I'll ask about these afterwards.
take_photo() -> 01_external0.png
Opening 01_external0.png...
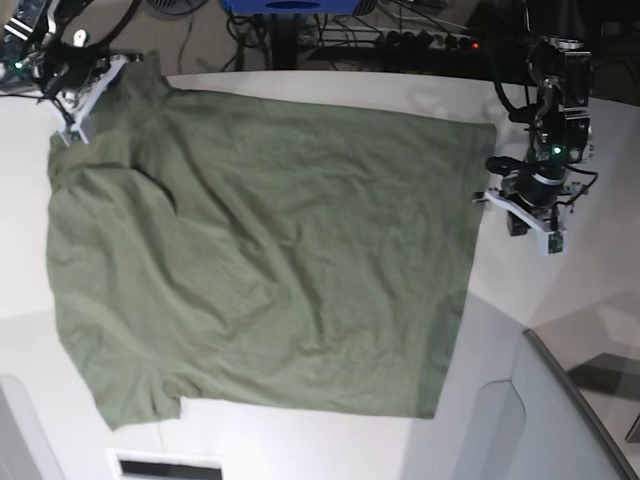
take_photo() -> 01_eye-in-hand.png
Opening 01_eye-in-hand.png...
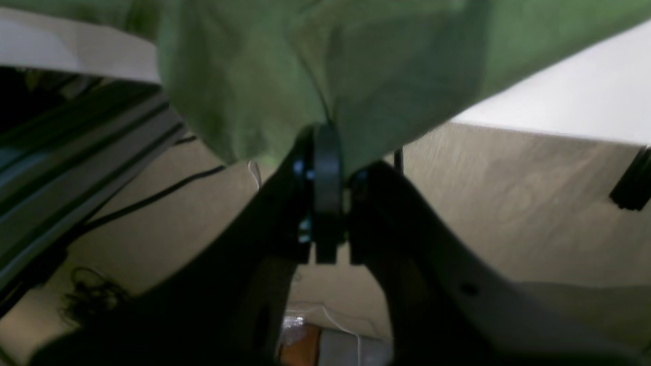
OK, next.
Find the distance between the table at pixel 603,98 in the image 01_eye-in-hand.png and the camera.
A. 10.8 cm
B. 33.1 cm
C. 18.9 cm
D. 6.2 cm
A
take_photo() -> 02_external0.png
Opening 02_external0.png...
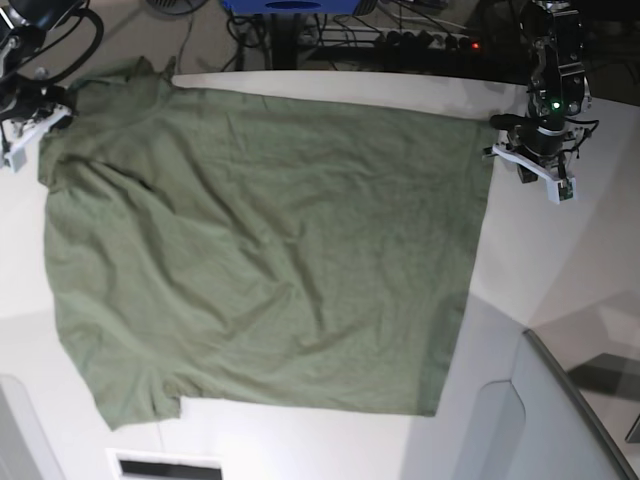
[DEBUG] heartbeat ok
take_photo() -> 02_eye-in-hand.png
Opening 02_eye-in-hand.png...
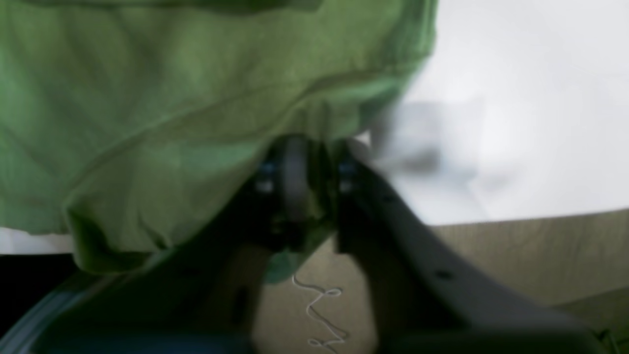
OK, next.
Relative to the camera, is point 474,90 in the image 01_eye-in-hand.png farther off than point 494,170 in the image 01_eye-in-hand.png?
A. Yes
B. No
B
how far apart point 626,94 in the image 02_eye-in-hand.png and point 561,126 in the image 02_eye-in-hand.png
2.1 cm
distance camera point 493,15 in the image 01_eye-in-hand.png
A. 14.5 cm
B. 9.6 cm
B
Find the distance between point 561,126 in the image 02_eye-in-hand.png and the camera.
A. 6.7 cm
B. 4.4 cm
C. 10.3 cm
C
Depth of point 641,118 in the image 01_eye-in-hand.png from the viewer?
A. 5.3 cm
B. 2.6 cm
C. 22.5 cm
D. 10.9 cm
D
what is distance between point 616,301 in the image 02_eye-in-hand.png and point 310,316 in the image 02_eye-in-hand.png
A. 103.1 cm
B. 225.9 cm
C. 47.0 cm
A
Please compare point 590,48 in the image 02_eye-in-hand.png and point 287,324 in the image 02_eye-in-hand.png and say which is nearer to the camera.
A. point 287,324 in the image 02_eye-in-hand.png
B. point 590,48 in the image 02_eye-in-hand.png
B
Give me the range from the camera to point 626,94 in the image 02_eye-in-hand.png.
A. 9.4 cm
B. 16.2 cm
A
